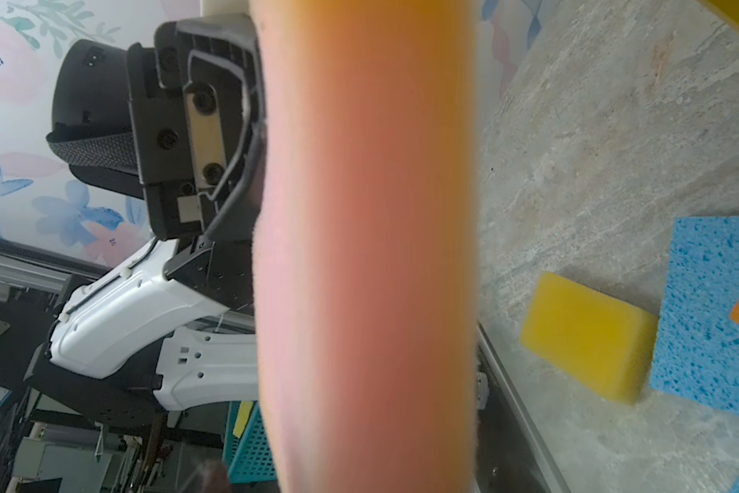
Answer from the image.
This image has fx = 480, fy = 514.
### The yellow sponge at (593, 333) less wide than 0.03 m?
no

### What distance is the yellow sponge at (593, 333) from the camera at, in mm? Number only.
388

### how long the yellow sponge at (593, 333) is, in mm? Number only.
109

